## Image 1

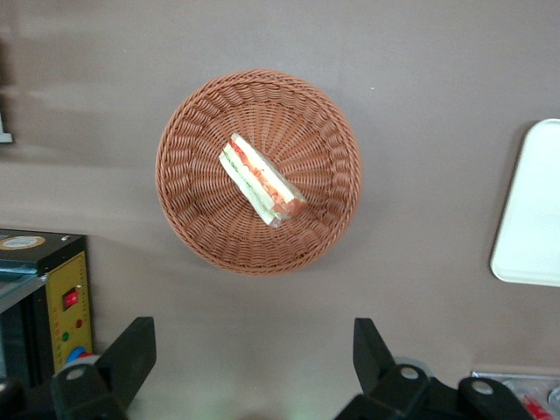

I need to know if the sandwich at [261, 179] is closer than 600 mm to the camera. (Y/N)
Y.

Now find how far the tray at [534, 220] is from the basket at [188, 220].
554 mm.

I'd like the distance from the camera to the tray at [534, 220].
548 mm.

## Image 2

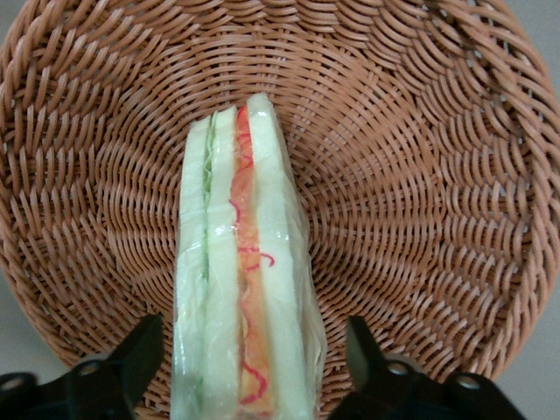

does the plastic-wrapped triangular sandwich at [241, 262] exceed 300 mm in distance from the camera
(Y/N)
N.

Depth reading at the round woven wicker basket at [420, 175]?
193 mm.

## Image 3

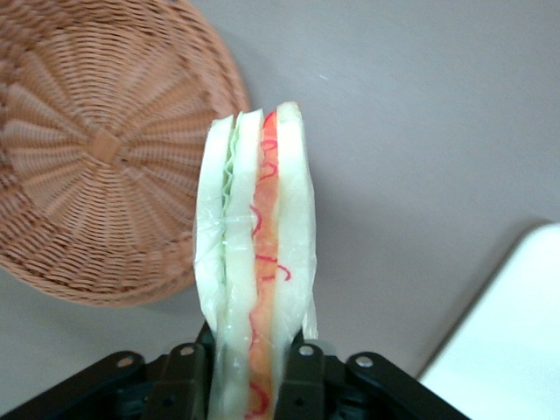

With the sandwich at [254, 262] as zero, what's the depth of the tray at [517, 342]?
229 mm.

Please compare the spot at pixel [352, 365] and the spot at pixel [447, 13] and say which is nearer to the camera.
The spot at pixel [352, 365].

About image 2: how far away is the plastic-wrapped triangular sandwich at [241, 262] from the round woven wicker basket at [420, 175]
119 mm.

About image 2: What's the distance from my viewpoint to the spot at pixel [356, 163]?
194 mm.

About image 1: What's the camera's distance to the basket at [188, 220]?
521 mm.

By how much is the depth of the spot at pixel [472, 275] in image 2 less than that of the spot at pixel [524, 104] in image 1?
323 mm.

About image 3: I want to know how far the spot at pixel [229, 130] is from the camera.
154 mm.

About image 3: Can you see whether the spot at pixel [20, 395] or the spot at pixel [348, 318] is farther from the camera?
The spot at pixel [20, 395].

